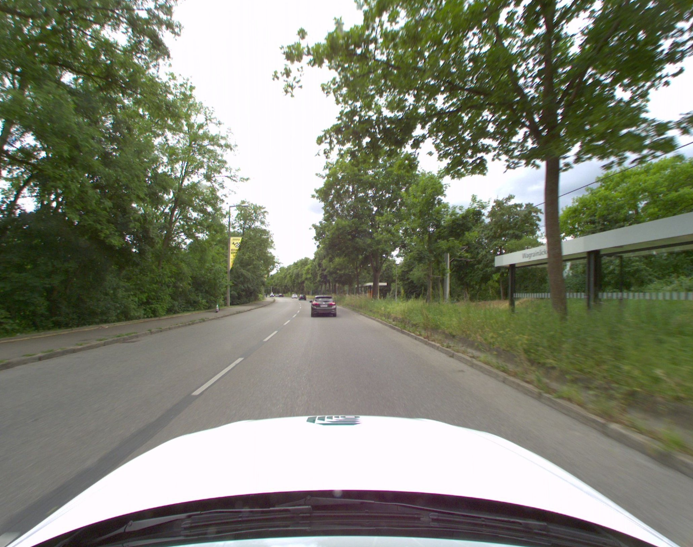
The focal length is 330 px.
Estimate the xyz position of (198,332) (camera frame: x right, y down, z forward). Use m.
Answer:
(-6.20, 2.45, 13.16)

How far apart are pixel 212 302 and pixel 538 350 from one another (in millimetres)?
29271

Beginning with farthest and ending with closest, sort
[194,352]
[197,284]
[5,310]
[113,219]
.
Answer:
[197,284] → [113,219] → [5,310] → [194,352]

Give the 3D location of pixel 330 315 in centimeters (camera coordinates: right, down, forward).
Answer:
(-126, 307, 2383)

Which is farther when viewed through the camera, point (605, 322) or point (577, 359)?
point (605, 322)

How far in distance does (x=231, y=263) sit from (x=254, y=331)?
23915 mm

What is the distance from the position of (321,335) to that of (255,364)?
17.2 ft

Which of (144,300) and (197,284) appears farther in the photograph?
(197,284)

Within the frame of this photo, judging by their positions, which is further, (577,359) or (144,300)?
(144,300)

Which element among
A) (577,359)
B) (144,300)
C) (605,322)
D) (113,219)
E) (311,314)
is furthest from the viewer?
(311,314)

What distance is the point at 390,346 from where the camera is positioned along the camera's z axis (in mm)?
9406

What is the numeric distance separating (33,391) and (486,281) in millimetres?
44465

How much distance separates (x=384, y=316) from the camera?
59.3 ft

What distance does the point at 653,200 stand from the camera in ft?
87.0

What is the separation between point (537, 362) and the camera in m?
5.52

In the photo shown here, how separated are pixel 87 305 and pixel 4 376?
880cm

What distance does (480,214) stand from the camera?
48.8ft

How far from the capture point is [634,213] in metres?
30.0

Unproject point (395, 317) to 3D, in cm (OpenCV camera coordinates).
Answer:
(234, 217, 1607)

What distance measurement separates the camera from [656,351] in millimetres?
4105

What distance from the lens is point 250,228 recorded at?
47.2 meters

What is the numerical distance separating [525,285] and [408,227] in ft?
92.7

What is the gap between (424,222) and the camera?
15.1 m
